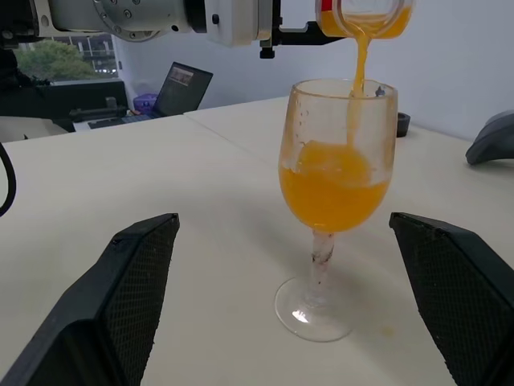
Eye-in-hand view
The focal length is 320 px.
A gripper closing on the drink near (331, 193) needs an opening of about 2.2 inches.
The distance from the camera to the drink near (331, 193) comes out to 7.0 inches.
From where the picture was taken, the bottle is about 6.8 inches away.
